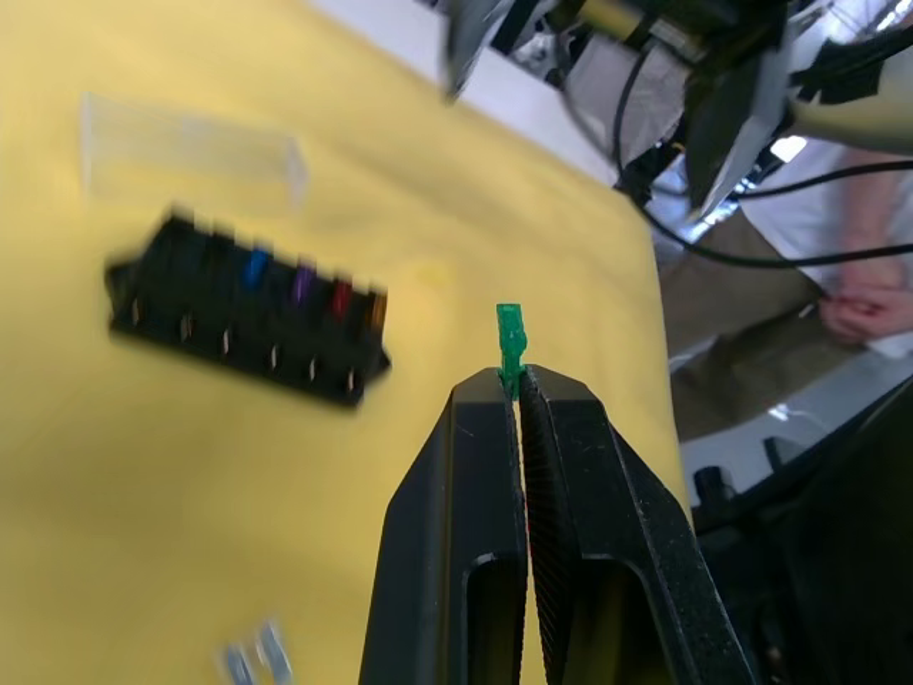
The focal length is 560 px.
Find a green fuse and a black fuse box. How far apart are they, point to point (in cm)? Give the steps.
Green fuse: pixel (511, 334), depth: about 10.6 cm
Black fuse box: pixel (204, 296), depth: about 19.9 cm
Difference across the image: about 10.1 cm
Depth difference = 19.9 - 10.6 = 9.3 cm
Total distance = sqrt(difference across the image^2 + depth difference^2) = sqrt(10.1^2 + 9.3^2) = 13.7 cm
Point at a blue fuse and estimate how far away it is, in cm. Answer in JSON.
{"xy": [254, 267], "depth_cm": 20.9}
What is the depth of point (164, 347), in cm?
21.4
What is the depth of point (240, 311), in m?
0.202
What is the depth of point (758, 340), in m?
1.000
